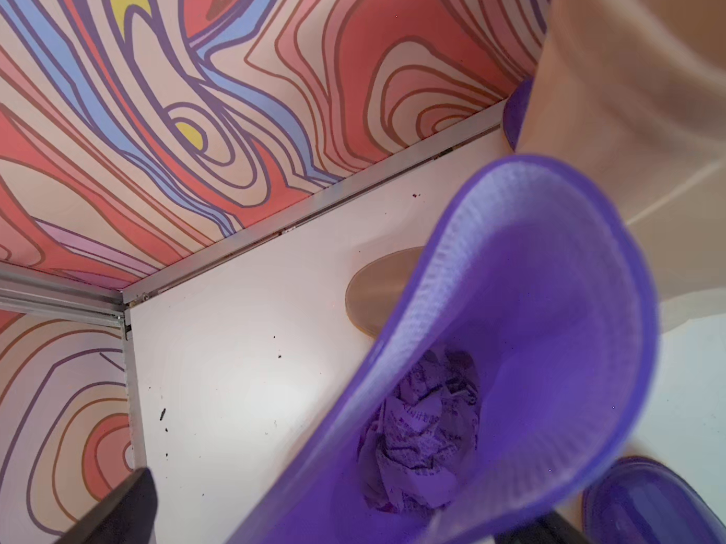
If each object's y is its pixel distance from the top edge of the image, which is nearer zero, the translucent purple rubber boot located at column 650, row 522 or the glossy beige rubber boot located at column 378, row 282? the glossy beige rubber boot
If a printer prints this photo starting from its bottom edge, which of the translucent purple rubber boot located at column 650, row 522 or the glossy beige rubber boot located at column 378, row 282 gets printed first? the translucent purple rubber boot
Is the translucent purple rubber boot located at column 650, row 522 closest to the right or left edge of the photo? right
To get the glossy beige rubber boot located at column 378, row 282 sliding toward the translucent purple rubber boot located at column 650, row 522, which side of it do I hit, right or left, camera view? left
